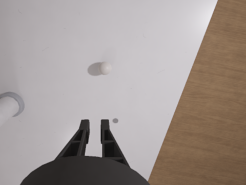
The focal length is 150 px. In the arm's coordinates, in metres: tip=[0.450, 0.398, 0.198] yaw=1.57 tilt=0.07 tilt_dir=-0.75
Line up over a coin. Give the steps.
Coin: at (115, 120)
Where the gripper would land: (104, 71)
Offset right in the picture ≈ 0.036 m
Offset up in the picture ≈ -0.185 m
Picture right, in the arm's axes = (cos(yaw), sin(yaw)) = (cos(1.57), sin(1.57)) = (0.001, 1.000)
Picture up, in the arm's axes = (-sin(yaw), cos(yaw)) = (-1.000, 0.001)
Move = offset right × picture right + offset up × picture up = 0.036 × (0.001, 1.000) + (-0.185) × (-1.000, 0.001) = (0.185, 0.036) m
Goal = tip + move = (0.450, 0.398) + (0.185, 0.036) = (0.635, 0.434) m
Length of the move = √(0.185² + 0.036²) = 0.188 m
Lined up before the move (within 0.02 m)? 0.188 ≥ 0.02, so no
